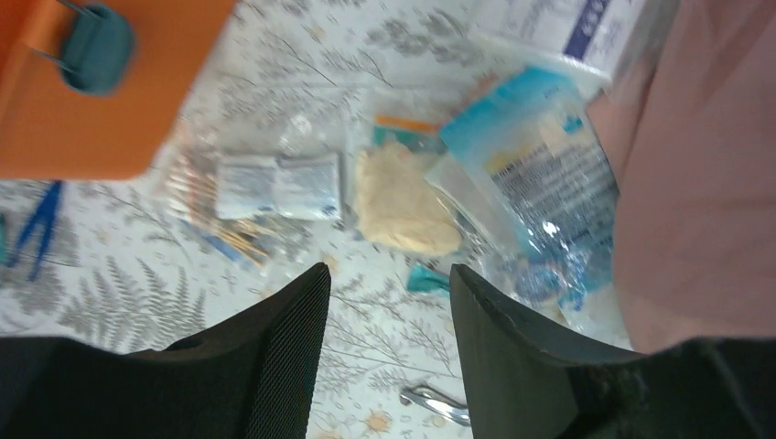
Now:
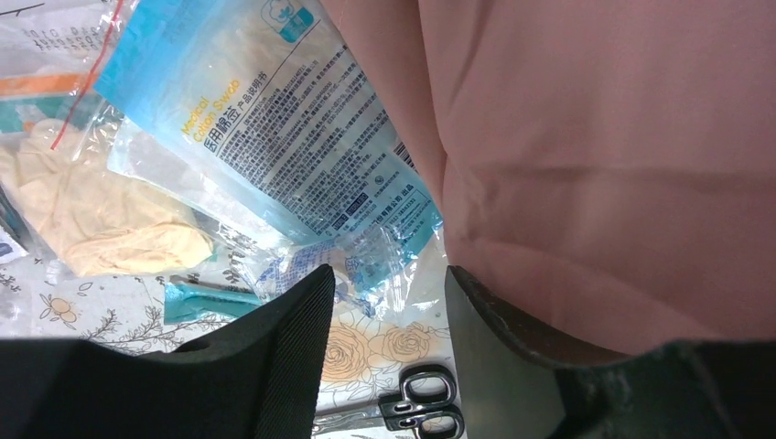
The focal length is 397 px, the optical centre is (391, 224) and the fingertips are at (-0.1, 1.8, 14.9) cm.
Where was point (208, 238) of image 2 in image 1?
[461, 237]
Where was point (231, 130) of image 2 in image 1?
[514, 172]
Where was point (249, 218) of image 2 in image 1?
[498, 229]
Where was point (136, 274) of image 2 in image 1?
[402, 250]
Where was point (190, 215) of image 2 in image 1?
[457, 219]
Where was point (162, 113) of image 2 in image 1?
[473, 154]
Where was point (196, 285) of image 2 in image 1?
[432, 271]
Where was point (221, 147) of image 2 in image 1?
[504, 181]
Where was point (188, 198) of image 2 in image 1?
[465, 207]
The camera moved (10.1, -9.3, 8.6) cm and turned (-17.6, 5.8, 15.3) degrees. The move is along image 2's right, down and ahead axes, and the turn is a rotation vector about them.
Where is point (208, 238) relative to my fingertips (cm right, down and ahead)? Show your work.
Match in image 1: (461, 237)
Lens distortion: small
With the camera's turn undone = (461, 237) rotated by (17.6, -5.8, -15.3) degrees = (407, 100)
Disparity in x = 407 − 208 = 199 px
Pixels from centre = 407 − 391 = 16 px
Depth = (focal length × move right − pixels from centre × move ahead) / disparity = (397 × 10.1 − 16 × 8.6) / 199 = (4009.7 − 137.6) / 199 = 3872.1 / 199 = 19.5 cm
Right of the camera = (x − centre x) × depth / focal length = (208 − 391) × 19.5 / 397 = -9.0 cm
Down from the camera = (y − centre y) × depth / focal length = (238 − 224) × 19.5 / 397 = 0.7 cm
Offset = (right, down, depth) − fingertips = (-9.0, 0.7, 19.5) − (-0.1, 1.8, 14.9) = (-8.9, -1.1, 4.6) cm
Would closing now pinch that exact spot? no
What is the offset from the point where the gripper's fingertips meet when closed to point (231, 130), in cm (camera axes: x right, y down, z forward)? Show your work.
Match in image 1: (514, 172)
Lens distortion: small
With the camera's turn undone = (514, 172) rotated by (17.6, -5.8, -15.3) degrees = (445, 14)
Disparity in x = 445 − 231 = 214 px
Pixels from centre = 445 − 391 = 54 px
Depth = (focal length × move right − pixels from centre × move ahead) / disparity = (397 × 10.1 − 54 × 8.6) / 214 = (4009.7 − 464.4) / 214 = 3545.3 / 214 = 16.6 cm
Right of the camera = (x − centre x) × depth / focal length = (231 − 391) × 16.6 / 397 = -6.7 cm
Down from the camera = (y − centre y) × depth / focal length = (130 − 224) × 16.6 / 397 = -3.9 cm
Offset = (right, down, depth) − fingertips = (-6.7, -3.9, 16.6) − (-0.1, 1.8, 14.9) = (-6.6, -5.7, 1.7) cm
Would closing now pinch that exact spot? no
